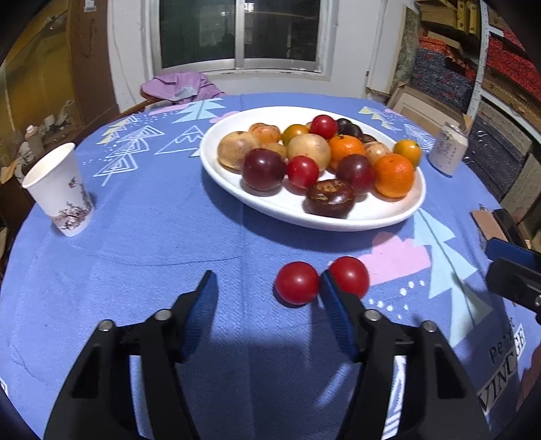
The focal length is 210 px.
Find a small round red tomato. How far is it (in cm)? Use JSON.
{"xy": [297, 280], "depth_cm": 11.4}
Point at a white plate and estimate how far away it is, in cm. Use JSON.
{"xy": [374, 213], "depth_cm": 17.7}
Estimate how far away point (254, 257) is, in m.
0.151
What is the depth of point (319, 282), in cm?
11.7
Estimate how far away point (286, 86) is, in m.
1.097
